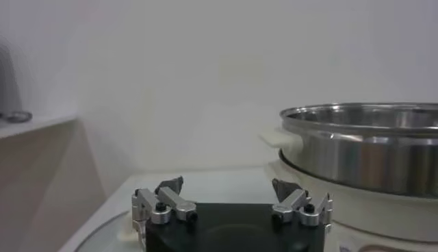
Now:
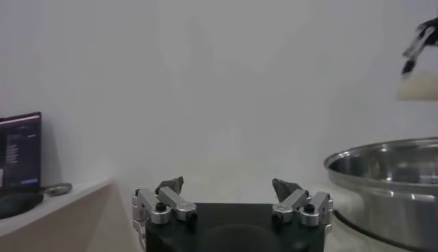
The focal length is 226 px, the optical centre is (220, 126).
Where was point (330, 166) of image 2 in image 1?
[287, 116]
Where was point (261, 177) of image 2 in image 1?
[226, 129]
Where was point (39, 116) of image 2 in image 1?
out of view
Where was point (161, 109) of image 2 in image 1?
[133, 48]
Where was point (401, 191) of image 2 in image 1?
[333, 133]
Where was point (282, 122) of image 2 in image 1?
[254, 78]
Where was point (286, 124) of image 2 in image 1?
[257, 81]
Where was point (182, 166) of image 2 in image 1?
[150, 110]
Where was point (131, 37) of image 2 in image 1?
out of view
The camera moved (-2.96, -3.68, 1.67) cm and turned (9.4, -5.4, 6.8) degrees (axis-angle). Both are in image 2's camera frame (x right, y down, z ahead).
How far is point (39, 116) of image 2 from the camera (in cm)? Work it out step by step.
Match in image 1: out of view, so can't triangulate
Estimated depth ~ 73.3 cm
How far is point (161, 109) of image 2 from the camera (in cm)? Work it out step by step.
Match in image 1: (133, 48)
Lens distortion: small
Corrected for the turn = (133, 48) rotated by (-9.4, 5.4, -6.8) degrees = (154, 98)
Parallax in y = 98 - 109 = -11 px
Pixels from centre = 98 - 126 = -28 px
Depth = (focal length * move down - pixels from centre * move ahead) / parallax = (226 * (-3.68) - (-28) * 1.67) / (-11) = (-831.68 - (-46.76)) / (-11) = -784.92 / (-11) = 71.4 cm
